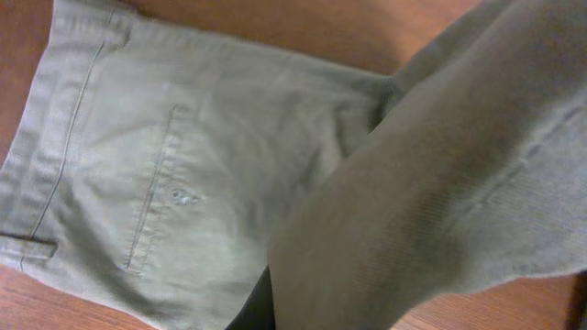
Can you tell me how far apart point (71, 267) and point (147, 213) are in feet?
0.24

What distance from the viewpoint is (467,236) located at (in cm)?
7.9

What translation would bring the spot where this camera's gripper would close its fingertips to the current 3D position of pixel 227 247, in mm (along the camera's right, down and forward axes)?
(-56, 40, 169)

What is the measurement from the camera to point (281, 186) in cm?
28.1

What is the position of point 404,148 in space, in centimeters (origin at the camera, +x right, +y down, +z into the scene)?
(3.2, -0.4, 8.4)

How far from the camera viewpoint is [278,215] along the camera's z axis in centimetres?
27.8

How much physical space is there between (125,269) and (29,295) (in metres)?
0.07

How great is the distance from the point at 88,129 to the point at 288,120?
0.566 ft

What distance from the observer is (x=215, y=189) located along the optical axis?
264 millimetres

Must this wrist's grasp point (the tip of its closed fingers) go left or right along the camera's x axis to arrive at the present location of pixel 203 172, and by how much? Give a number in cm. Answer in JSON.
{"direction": "left", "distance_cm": 7.7}

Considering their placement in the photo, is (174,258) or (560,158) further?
(174,258)

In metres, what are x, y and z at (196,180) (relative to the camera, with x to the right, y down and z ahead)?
(-0.083, 0.014, 0.261)

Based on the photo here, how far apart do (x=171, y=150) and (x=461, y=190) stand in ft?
0.78

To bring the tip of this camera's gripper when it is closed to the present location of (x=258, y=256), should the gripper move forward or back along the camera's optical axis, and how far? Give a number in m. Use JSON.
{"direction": "forward", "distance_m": 0.175}

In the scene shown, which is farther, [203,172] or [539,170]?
[203,172]

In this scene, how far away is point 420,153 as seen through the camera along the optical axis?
8.0cm

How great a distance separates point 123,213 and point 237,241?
0.10 meters

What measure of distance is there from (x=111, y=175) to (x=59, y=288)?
9.9 cm

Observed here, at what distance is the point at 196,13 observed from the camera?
278mm

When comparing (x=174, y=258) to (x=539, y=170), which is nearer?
(x=539, y=170)

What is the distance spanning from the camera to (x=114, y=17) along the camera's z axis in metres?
0.26

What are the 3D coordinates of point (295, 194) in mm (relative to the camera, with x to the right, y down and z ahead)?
(5, 29, 283)

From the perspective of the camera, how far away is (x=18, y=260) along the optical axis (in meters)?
0.23

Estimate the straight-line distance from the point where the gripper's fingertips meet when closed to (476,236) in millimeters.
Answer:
54

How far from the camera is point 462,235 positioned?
78mm
